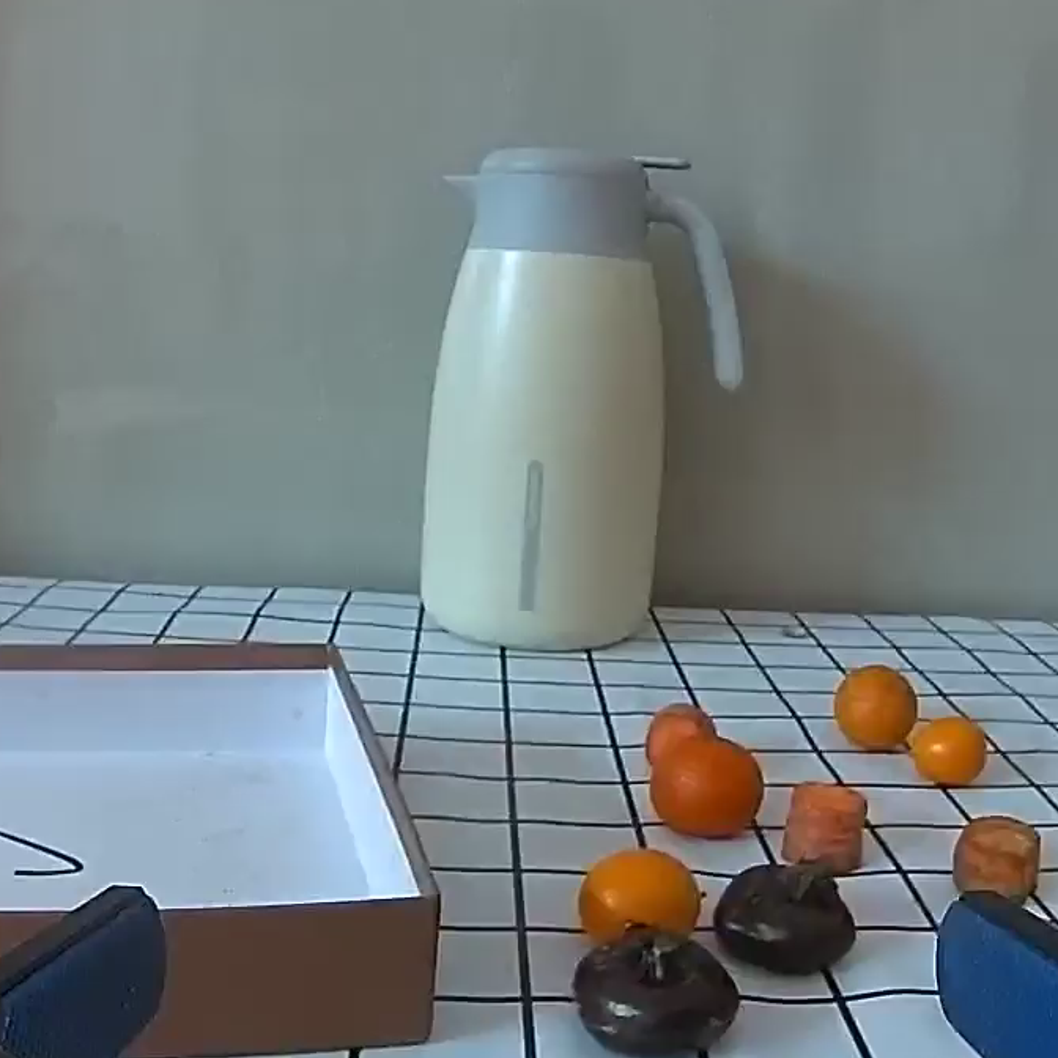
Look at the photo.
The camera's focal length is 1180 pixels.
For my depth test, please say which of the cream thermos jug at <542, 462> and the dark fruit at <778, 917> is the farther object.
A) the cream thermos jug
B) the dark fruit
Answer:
A) the cream thermos jug
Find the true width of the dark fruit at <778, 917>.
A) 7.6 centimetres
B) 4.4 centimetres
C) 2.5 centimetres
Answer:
B) 4.4 centimetres
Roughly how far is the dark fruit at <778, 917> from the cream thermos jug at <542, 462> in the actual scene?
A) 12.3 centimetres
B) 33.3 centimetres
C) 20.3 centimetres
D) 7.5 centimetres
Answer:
B) 33.3 centimetres
